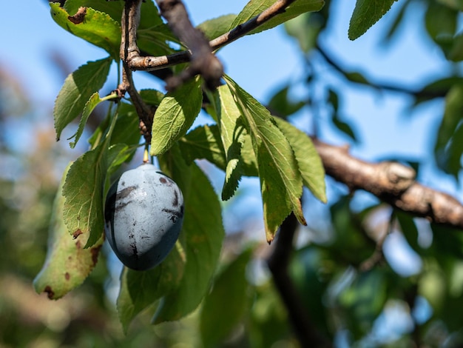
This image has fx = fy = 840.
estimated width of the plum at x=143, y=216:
0.03 m.
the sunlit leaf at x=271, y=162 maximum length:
0.06 m.
